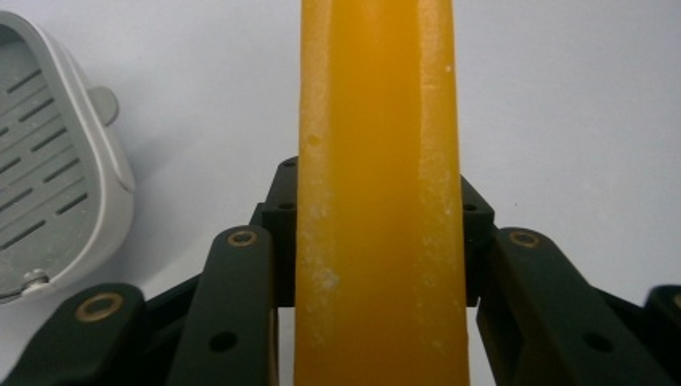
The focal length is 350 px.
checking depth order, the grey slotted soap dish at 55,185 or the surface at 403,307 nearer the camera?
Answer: The surface at 403,307 is closest.
